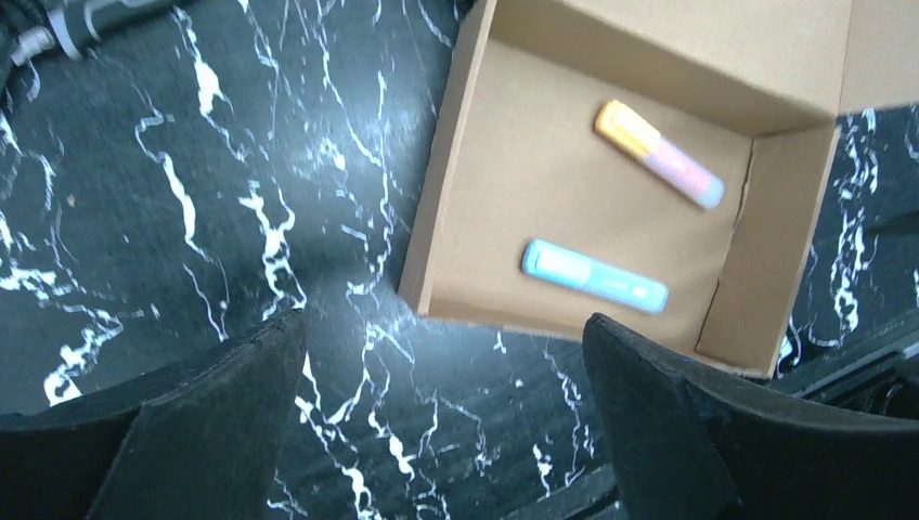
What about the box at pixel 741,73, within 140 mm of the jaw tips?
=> Nope
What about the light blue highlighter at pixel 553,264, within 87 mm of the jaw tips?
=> Nope
